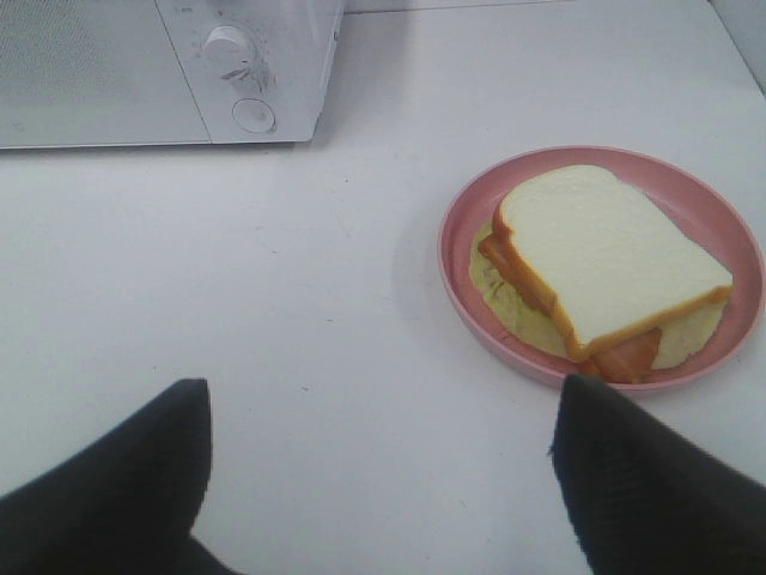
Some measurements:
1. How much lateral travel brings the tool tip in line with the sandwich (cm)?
12.8 centimetres to the right
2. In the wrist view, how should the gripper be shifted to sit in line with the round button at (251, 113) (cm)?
10.2 centimetres to the left, 1.2 centimetres up
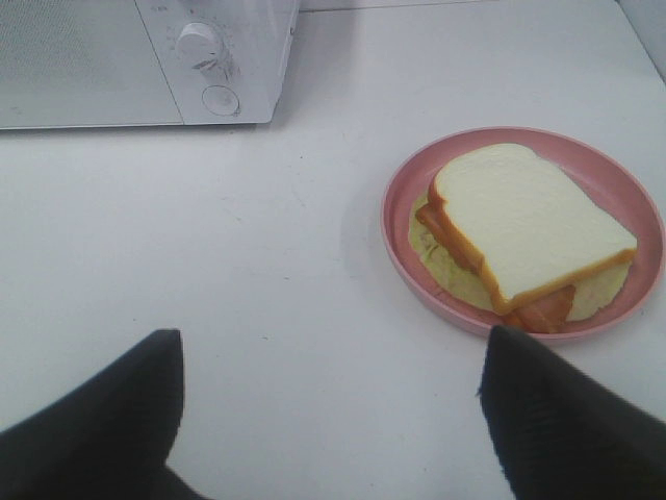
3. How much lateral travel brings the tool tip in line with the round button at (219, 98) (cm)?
10.2 centimetres to the left
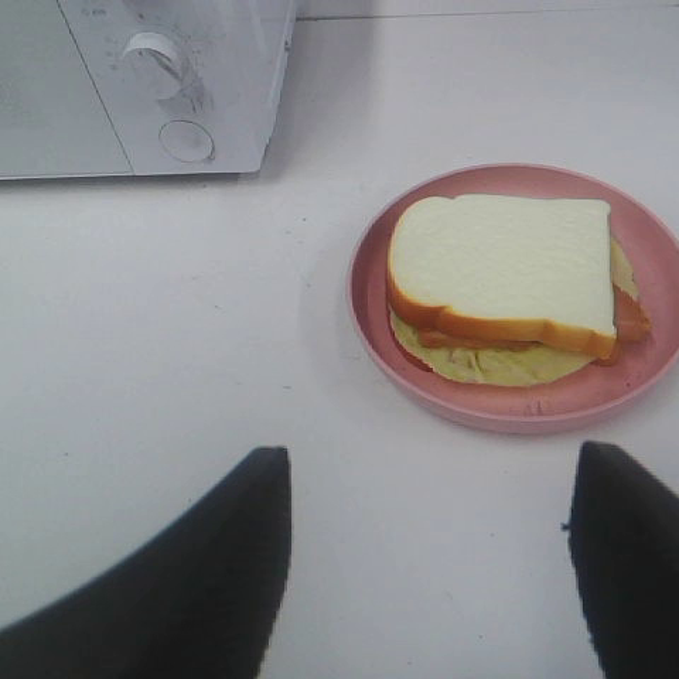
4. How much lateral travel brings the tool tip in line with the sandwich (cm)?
5.2 centimetres to the right
